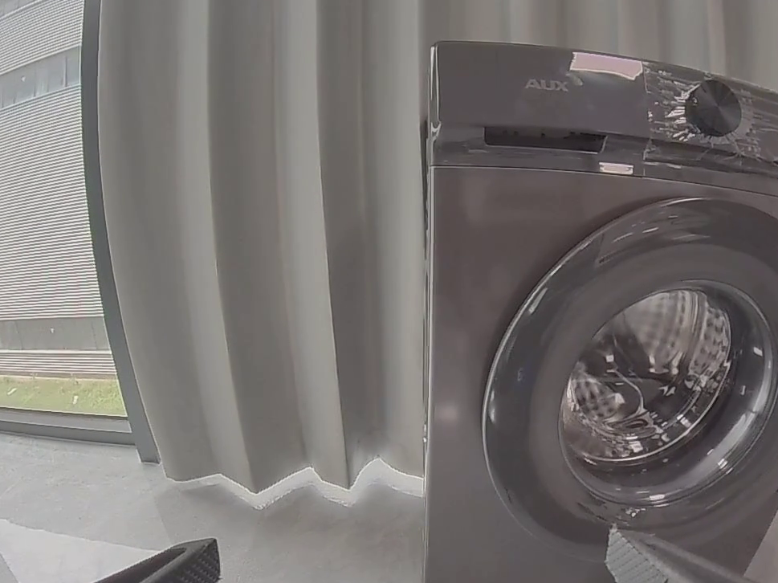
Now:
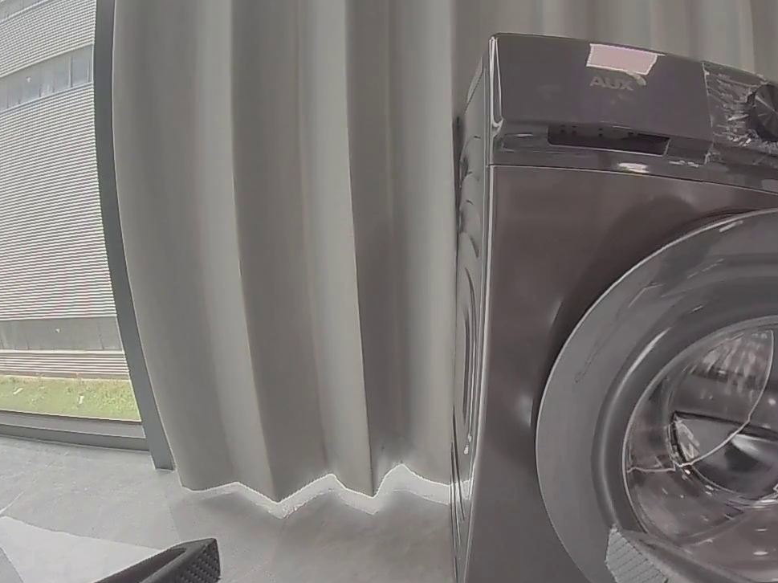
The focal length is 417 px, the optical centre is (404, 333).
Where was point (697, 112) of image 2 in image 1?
[635, 110]
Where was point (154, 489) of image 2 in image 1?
[140, 481]
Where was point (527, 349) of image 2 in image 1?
[471, 345]
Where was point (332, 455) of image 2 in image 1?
[309, 448]
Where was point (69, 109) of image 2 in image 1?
[62, 109]
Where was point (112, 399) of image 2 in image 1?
[106, 399]
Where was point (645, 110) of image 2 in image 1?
[581, 109]
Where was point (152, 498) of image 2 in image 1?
[138, 490]
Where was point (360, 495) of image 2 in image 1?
[337, 488]
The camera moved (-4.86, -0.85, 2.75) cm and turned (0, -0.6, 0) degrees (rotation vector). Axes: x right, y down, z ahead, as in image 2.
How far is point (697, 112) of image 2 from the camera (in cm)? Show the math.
In image 1: (635, 110)
Lens distortion: too large to triangulate
Depth ≈ 31.8 cm
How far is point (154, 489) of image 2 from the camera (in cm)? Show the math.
In image 1: (140, 481)
Lens distortion: too large to triangulate
Depth ≈ 96.5 cm
